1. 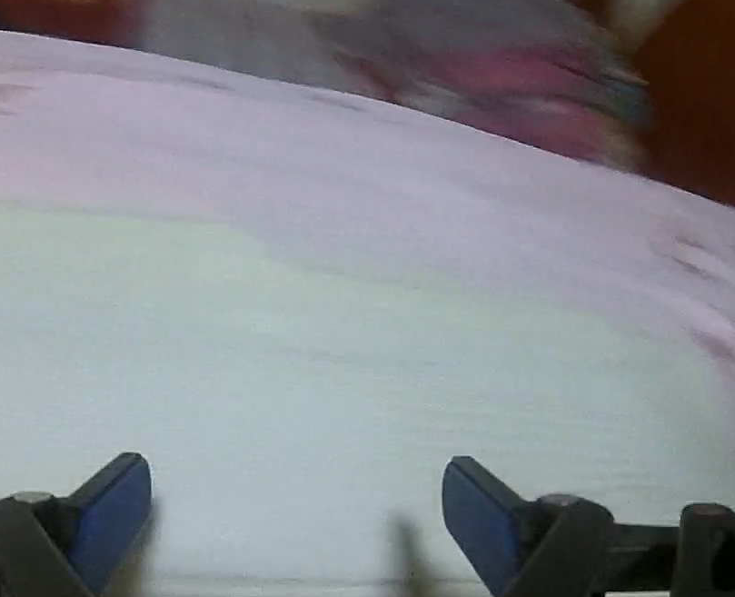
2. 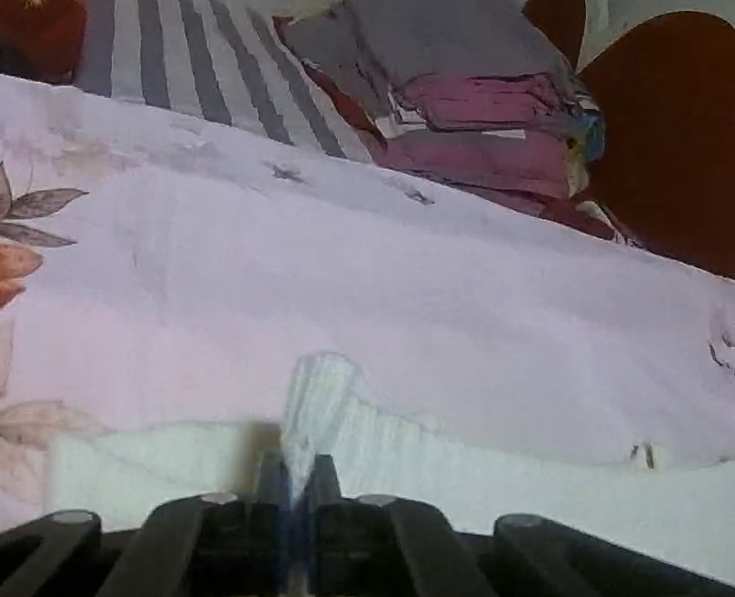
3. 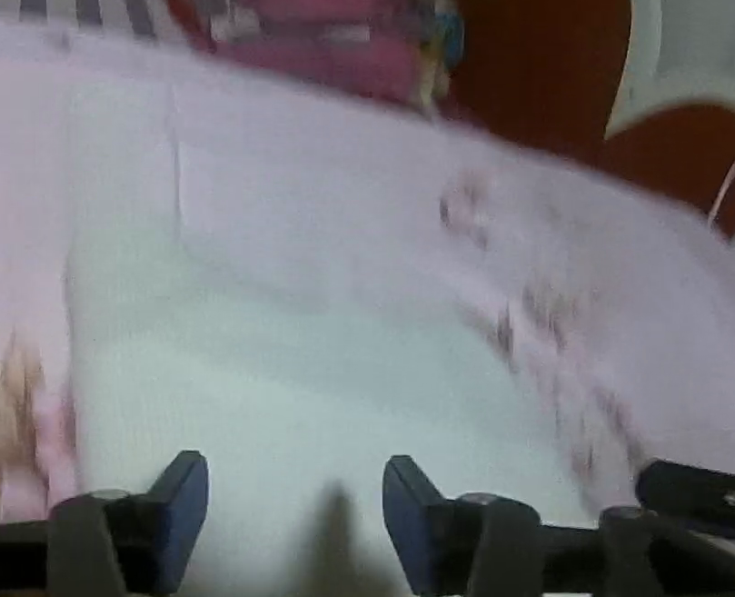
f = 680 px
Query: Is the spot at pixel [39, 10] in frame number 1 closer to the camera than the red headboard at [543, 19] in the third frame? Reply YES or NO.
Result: YES
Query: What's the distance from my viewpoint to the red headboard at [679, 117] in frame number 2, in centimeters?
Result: 143.8cm
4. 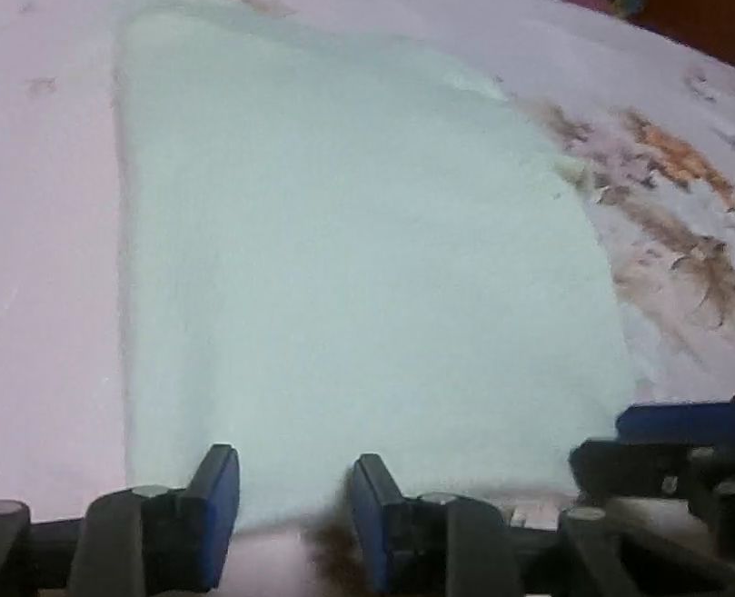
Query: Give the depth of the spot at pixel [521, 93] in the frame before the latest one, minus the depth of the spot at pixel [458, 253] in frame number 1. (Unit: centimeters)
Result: 106.3cm
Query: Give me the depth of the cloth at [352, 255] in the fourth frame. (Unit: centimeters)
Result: 21.3cm
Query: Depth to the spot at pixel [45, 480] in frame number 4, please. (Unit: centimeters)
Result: 16.0cm
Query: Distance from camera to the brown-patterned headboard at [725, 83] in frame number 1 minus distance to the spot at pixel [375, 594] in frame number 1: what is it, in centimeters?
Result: 115.7cm
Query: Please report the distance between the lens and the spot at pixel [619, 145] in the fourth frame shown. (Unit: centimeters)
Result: 45.8cm
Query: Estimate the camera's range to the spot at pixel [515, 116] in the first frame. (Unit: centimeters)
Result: 137.1cm
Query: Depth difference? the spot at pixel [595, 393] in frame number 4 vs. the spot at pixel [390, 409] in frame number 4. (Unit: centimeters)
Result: 3.2cm
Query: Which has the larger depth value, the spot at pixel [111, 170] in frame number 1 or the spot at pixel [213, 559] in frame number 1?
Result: the spot at pixel [111, 170] in frame number 1
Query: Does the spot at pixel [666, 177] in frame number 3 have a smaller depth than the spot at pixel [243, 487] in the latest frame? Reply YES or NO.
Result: NO
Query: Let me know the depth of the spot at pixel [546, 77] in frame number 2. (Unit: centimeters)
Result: 142.5cm
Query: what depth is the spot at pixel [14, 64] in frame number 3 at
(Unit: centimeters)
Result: 33.8cm
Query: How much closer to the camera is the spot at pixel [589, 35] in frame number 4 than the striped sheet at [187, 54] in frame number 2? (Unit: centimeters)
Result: 61.5cm
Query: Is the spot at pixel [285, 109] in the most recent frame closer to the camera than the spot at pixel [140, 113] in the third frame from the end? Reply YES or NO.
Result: YES
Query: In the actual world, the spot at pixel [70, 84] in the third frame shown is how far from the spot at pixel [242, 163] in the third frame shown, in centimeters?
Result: 11.4cm
